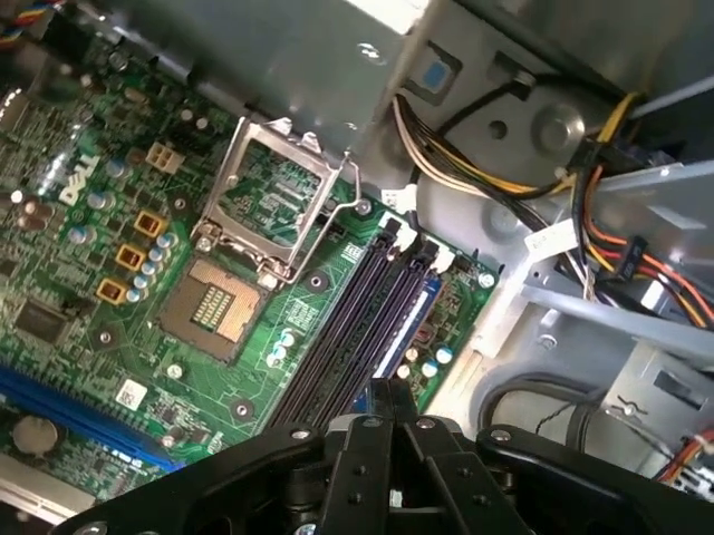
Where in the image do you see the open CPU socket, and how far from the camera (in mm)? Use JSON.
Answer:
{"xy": [273, 202], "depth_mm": 213}

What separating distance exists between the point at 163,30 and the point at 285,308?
0.421 ft

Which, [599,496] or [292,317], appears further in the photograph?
[292,317]

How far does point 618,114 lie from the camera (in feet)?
0.622

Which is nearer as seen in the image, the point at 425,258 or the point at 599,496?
the point at 599,496

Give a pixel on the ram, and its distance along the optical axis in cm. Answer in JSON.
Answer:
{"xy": [406, 323], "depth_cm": 19.8}

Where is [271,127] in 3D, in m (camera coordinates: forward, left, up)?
(0.186, 0.036, 0.061)

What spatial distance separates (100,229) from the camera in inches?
8.22

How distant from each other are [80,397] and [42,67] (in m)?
0.151

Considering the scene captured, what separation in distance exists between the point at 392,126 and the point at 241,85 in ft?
0.250

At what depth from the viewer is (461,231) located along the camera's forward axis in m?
0.231

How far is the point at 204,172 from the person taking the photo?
0.210 metres

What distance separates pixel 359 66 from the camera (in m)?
0.096

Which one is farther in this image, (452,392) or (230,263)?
(452,392)

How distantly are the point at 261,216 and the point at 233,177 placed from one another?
2.5cm

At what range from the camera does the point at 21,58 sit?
0.564 feet

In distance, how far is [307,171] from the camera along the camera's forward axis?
0.699 feet

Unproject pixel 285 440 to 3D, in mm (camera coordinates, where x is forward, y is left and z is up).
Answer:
(106, 18, -41)

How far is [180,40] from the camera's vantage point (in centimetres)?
17.2
